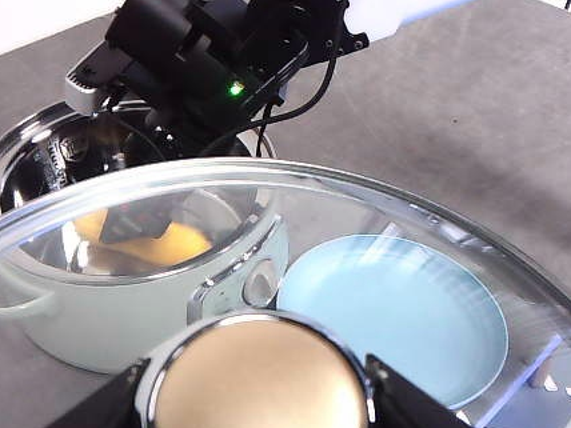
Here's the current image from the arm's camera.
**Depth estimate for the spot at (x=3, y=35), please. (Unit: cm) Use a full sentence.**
The camera is separated from the spot at (x=3, y=35) by 86.4 centimetres.

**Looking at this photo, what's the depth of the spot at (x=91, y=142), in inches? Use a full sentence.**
The spot at (x=91, y=142) lies at roughly 21.0 inches from the camera.

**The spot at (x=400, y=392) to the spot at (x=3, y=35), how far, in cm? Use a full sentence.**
Taking depth into account, the spot at (x=400, y=392) and the spot at (x=3, y=35) are 91.0 centimetres apart.

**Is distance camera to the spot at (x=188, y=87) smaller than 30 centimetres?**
no

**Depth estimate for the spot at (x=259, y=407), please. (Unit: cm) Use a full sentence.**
The spot at (x=259, y=407) sits 10.0 centimetres from the camera.

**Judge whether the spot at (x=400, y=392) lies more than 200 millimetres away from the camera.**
no

